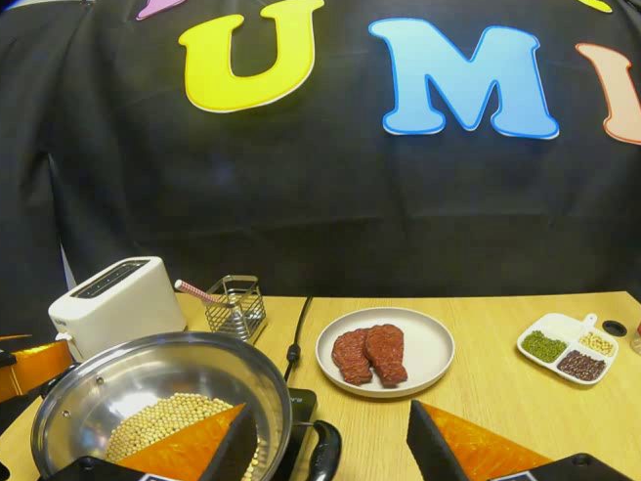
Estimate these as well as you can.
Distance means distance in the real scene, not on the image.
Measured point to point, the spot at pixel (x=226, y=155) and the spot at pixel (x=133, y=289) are 31 cm apart.
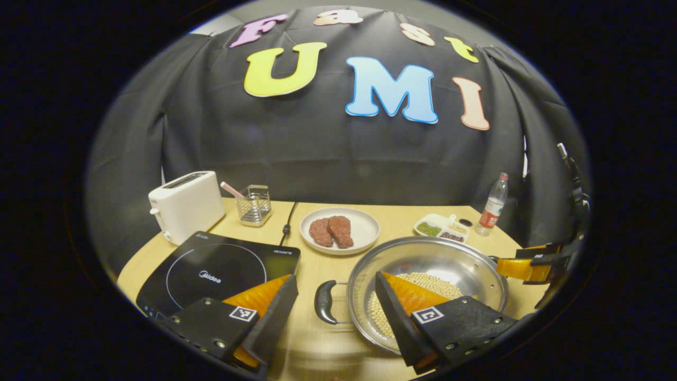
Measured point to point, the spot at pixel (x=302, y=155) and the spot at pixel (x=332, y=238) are 37 cm apart.
